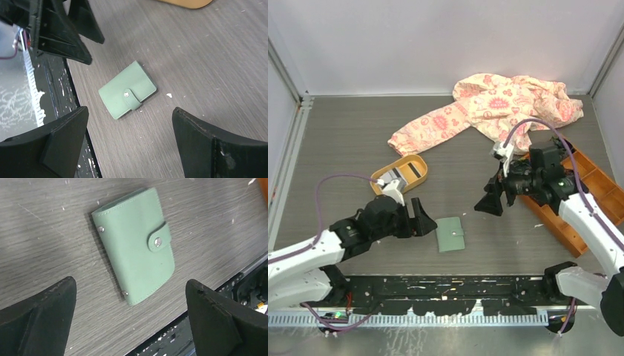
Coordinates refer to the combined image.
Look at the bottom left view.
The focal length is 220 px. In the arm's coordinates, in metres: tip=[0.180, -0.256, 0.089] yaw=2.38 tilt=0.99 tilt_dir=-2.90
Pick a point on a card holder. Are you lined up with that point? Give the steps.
Card holder: at (134, 245)
Spot straight below the gripper: (80, 270)
Error right in the picture ≈ 0.047 m
Error up in the picture ≈ 0.022 m
Picture right, in the arm's axes = (cos(yaw), sin(yaw)) = (cos(2.38), sin(2.38)) = (-0.724, 0.690)
Picture up, in the arm's axes = (-sin(yaw), cos(yaw)) = (-0.690, -0.724)
Move = error right · picture right + error up · picture up = 0.047 · (-0.724, 0.690) + 0.022 · (-0.690, -0.724) = (-0.049, 0.017) m
New position = tip + move = (0.180, -0.256) + (-0.049, 0.017) = (0.131, -0.239) m
Distance to move = √((-0.049)² + 0.017²) = 0.052 m
Lined up (within 0.02 m)? 0.052 ≥ 0.02, so no
